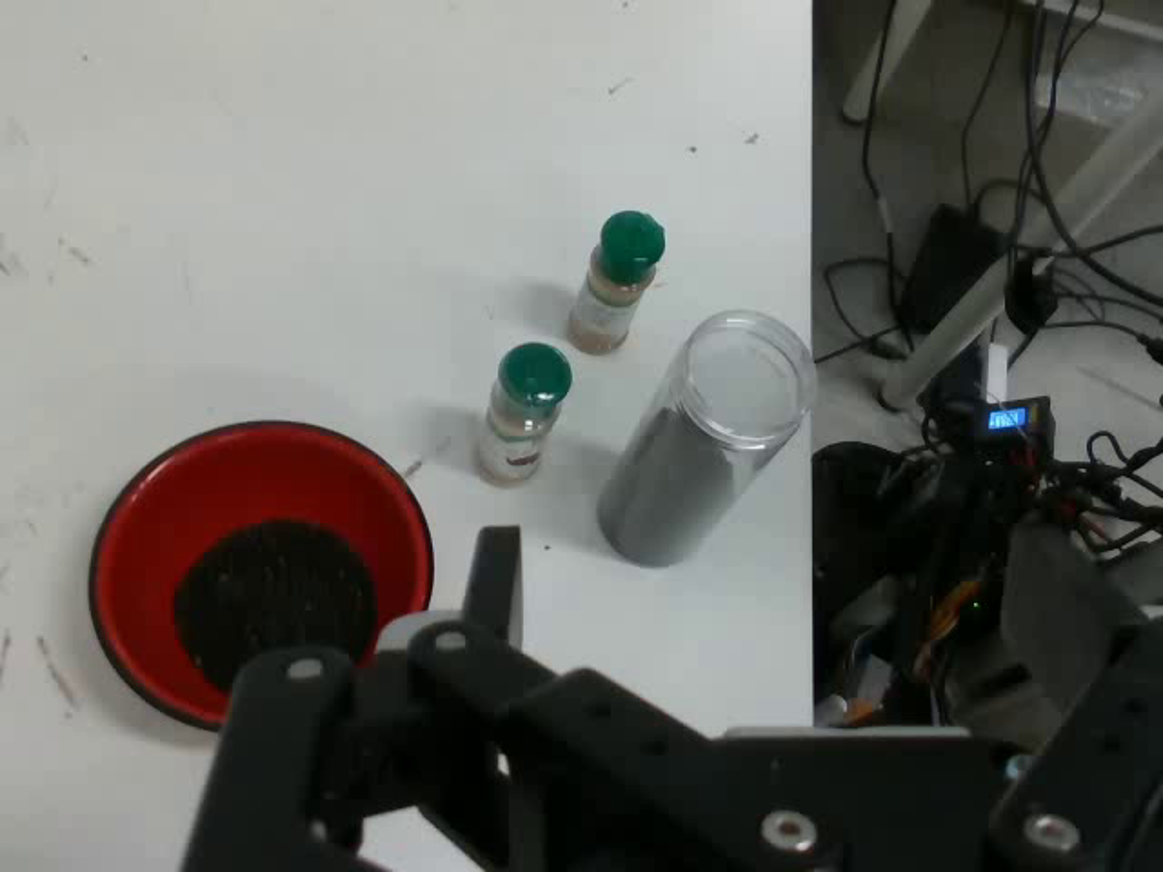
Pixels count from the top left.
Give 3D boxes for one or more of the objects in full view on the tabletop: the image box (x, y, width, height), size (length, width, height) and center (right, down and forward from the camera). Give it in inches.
1. clear plastic jar: [598, 311, 218, 256]; [2.5, 2.3, 7.0]; [2.2, 0.4, 22.0] in
2. spice jar with green lid: [478, 343, 94, 142]; [1.6, 1.4, 4.0]; [-1.3, -0.2, 23.3] in
3. red bowl: [89, 421, 343, 307]; [6.0, 5.0, 2.4]; [-6.4, 2.6, 21.8] in
4. spice jar with green lid: [567, 211, 98, 143]; [1.4, 1.4, 4.0]; [0.7, -3.3, 25.2] in

